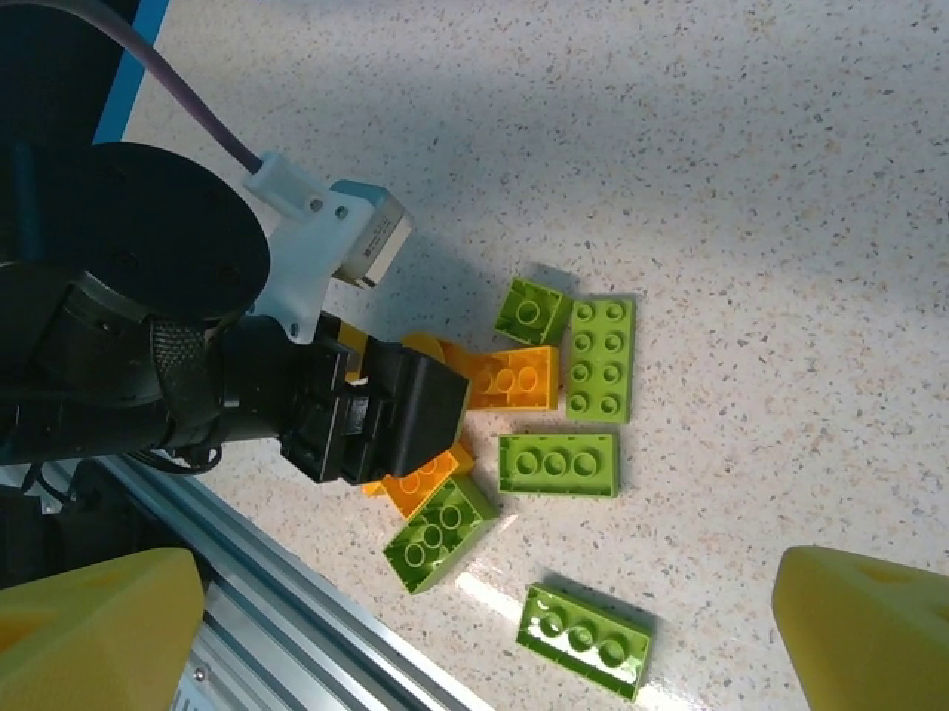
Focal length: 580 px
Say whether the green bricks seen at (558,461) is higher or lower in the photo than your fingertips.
higher
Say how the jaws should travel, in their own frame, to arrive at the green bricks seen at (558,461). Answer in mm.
right: 41 mm, down: 110 mm, forward: 183 mm
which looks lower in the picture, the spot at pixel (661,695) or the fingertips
the spot at pixel (661,695)
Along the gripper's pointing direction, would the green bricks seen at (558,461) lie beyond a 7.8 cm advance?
yes
